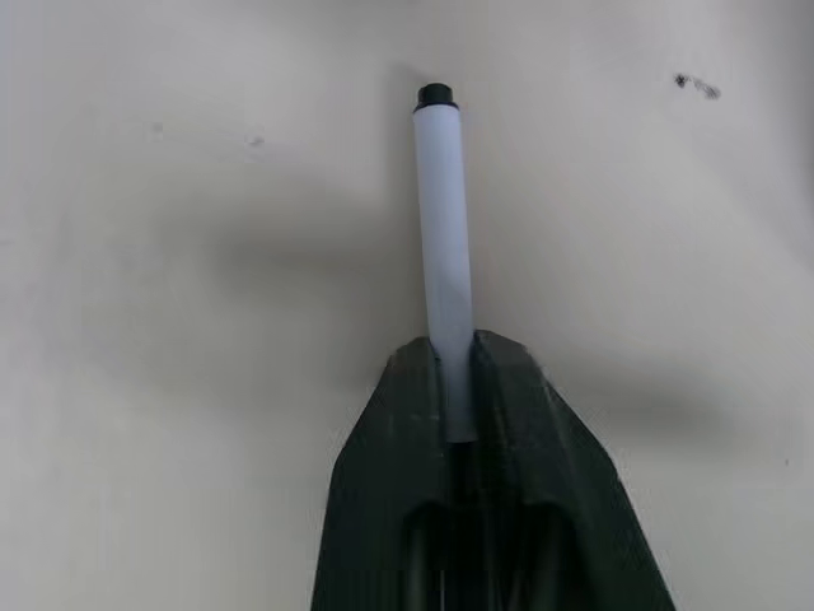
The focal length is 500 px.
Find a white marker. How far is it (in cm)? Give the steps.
Location: (445, 267)
Endpoints: (435, 104), (459, 440)
Size in pixels = √((459 − 435)² + (440 − 104)²) = 337 px
Actual size ≈ 6.1 cm
Depth = focal length × actual size ÷ size in pixels = 500 × 6.1 ÷ 337 = 9.1 cm
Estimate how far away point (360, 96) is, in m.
0.106
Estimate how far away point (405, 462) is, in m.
0.063
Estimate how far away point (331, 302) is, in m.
0.103
